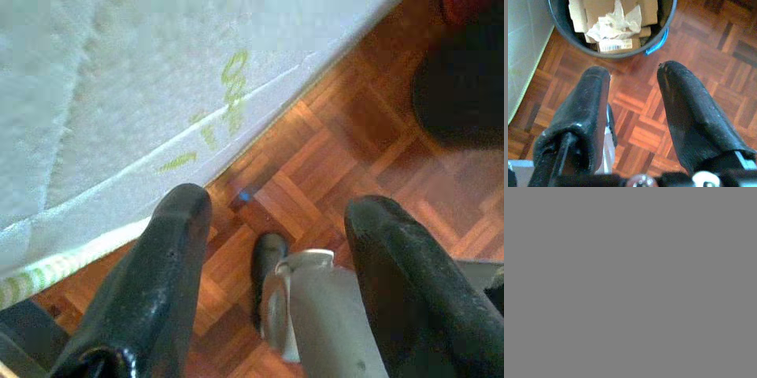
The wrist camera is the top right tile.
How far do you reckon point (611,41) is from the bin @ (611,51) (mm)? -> Around 32 mm
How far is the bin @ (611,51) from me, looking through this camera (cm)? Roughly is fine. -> Around 50 cm
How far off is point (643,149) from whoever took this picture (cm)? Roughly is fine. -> Around 72 cm
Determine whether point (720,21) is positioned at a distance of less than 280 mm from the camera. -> No
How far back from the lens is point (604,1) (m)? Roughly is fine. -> Around 0.51 m
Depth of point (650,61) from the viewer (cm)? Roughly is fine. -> Around 69 cm
